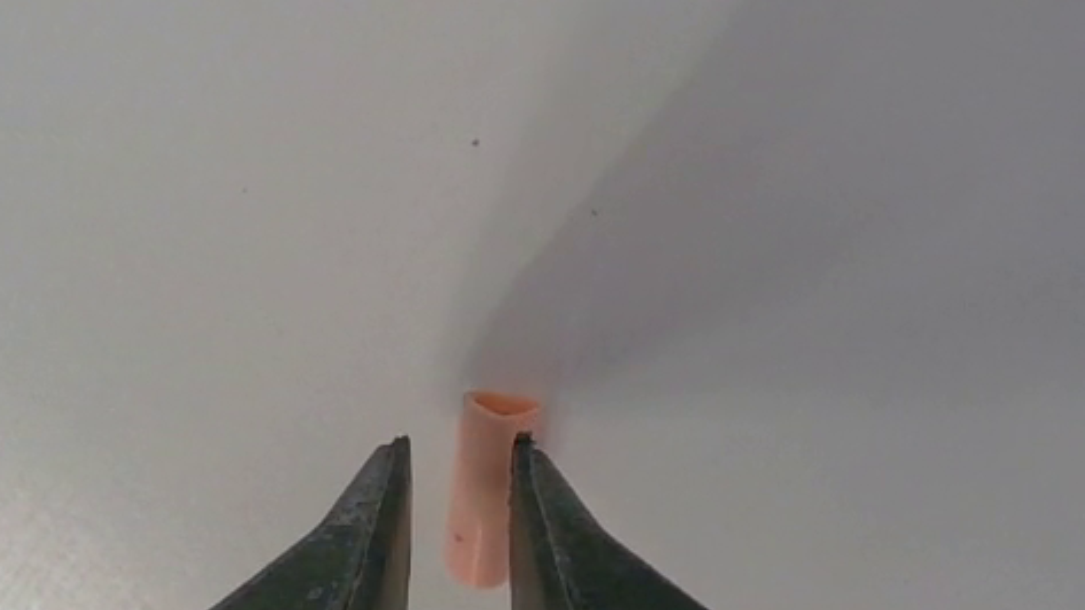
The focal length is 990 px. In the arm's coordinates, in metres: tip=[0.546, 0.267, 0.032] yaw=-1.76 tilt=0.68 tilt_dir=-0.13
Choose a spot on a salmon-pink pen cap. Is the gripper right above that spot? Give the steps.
Salmon-pink pen cap: pixel (501, 416)
Spot straight below the gripper: (465, 434)
Gap right in the image ≈ 0.006 m
Gap up in the image ≈ 0.003 m
Image right, in the arm's axes = (cos(yaw), sin(yaw)) = (cos(-1.76), sin(-1.76)) = (-0.188, -0.982)
Image up, in the arm's axes = (-sin(yaw), cos(yaw)) = (0.982, -0.188)
Move = gap right × image right + gap up × image up = 0.006 × (-0.188, -0.982) + 0.003 × (0.982, -0.188) = (0.002, -0.006) m
New position = tip + move = (0.546, 0.267) + (0.002, -0.006) = (0.548, 0.261) m
Length of the move = √(0.002² + (-0.006)²) = 0.006 m
Lined up (within 0.02 m)? 0.006 < 0.02, so yes
